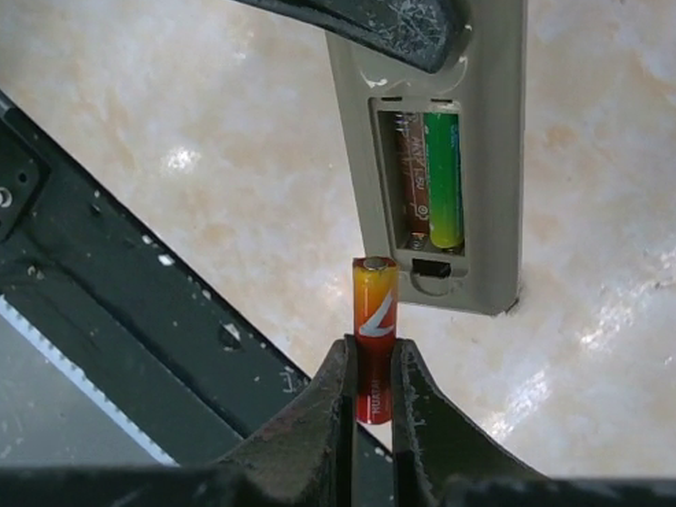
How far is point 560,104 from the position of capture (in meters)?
0.30

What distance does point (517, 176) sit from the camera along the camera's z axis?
0.15m

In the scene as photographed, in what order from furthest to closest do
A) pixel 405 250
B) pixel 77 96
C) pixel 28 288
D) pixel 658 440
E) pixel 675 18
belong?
pixel 28 288 > pixel 77 96 > pixel 658 440 > pixel 675 18 > pixel 405 250

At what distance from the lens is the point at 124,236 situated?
0.40 metres

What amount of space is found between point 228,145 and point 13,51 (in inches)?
6.37

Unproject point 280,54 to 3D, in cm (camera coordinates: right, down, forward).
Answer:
(-3.2, -11.4, 34.6)

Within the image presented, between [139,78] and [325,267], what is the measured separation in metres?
0.16

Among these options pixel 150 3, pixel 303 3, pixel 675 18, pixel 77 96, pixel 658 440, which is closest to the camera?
pixel 303 3

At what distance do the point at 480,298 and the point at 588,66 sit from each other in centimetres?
17.8

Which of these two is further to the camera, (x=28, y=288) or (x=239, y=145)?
(x=28, y=288)

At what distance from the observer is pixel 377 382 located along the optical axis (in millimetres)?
136

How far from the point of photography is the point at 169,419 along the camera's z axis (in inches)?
16.35

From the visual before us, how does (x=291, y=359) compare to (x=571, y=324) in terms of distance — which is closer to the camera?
(x=571, y=324)

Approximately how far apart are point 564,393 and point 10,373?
1.282ft

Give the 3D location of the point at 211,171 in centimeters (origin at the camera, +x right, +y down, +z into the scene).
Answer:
(-7.7, -5.0, 37.5)

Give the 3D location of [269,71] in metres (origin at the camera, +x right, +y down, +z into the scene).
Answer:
(-0.039, -0.105, 0.350)

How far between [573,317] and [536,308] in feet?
0.07

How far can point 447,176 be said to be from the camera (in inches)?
6.08

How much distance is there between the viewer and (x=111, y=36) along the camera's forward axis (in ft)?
1.24

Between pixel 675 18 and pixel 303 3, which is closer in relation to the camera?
pixel 303 3

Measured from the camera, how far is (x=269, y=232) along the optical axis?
0.37 meters

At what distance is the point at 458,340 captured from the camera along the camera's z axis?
345 millimetres

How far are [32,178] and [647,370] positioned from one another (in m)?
0.40
